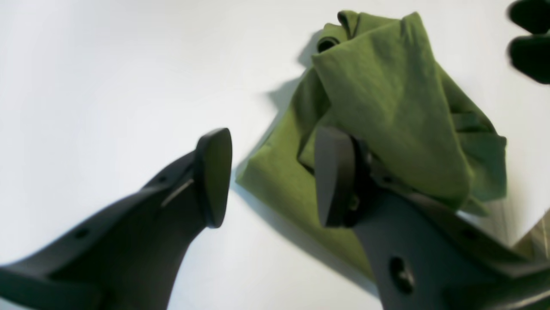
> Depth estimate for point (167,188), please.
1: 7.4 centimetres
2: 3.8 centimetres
1
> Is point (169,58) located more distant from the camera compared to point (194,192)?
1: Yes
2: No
1
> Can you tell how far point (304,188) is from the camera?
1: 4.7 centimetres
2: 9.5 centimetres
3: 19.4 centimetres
3
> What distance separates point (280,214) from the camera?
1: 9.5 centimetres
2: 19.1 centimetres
2
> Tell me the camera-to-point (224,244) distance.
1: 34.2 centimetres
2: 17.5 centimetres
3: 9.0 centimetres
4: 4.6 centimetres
2
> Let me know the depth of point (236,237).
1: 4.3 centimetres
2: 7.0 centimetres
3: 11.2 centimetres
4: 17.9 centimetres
4
